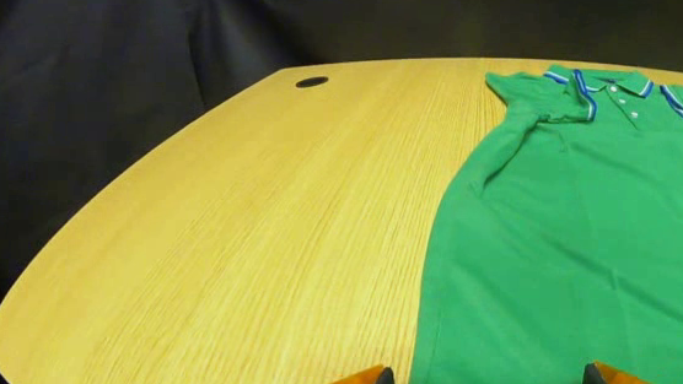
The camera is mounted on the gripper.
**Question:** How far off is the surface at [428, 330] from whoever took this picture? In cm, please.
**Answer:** 18.0 cm

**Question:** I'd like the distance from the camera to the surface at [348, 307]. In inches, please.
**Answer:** 8.2 in

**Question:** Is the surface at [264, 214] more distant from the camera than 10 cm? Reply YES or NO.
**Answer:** YES

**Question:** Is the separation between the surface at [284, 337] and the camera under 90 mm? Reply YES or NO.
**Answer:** NO

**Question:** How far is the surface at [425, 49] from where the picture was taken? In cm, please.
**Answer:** 66.7 cm

